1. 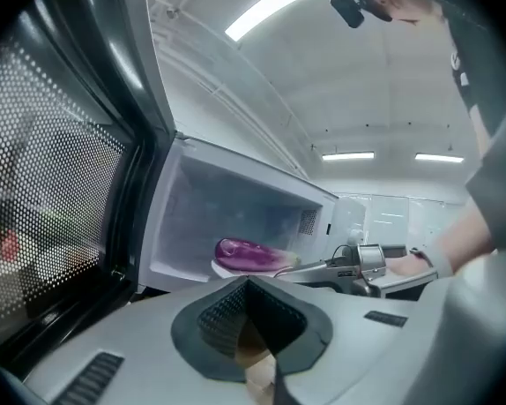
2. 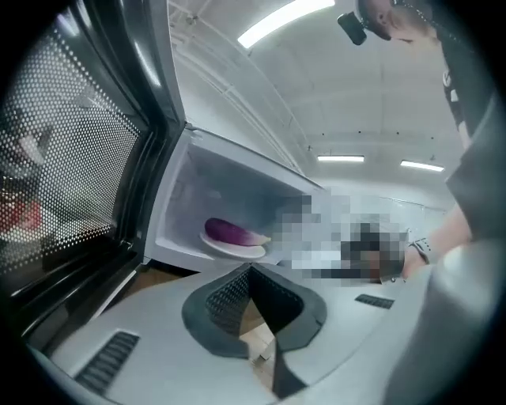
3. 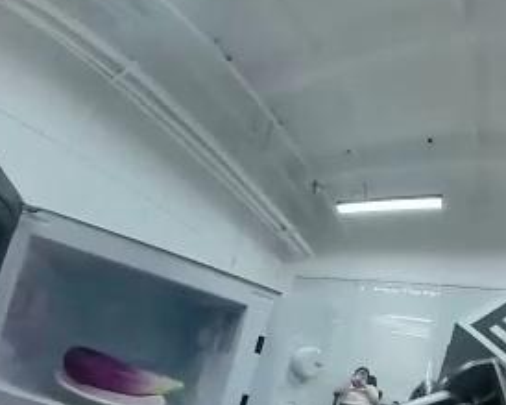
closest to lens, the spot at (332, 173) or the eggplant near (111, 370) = eggplant near (111, 370)
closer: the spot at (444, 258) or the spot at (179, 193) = spot at (179, 193)
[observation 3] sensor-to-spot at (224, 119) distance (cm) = 329
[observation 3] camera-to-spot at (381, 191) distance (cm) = 430
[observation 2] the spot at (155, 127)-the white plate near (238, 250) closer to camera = spot at (155, 127)
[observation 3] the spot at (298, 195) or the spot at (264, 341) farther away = spot at (298, 195)
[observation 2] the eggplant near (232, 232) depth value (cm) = 25
